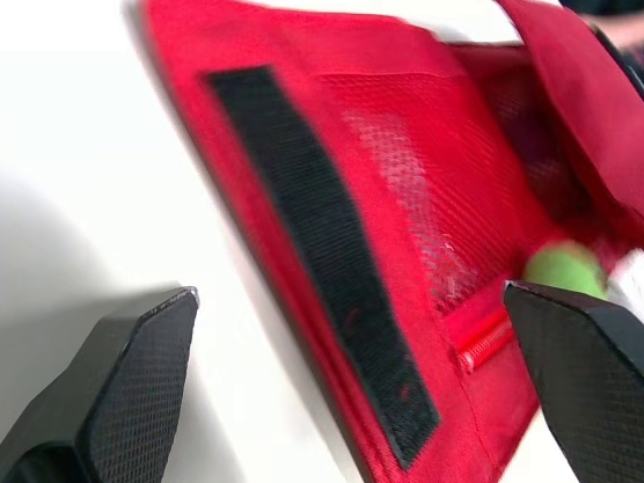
The range from the camera to the black strip at column 314, row 205 is 12 centimeters.
Along its longest axis, the black strip at column 314, row 205 measures 11 centimeters.
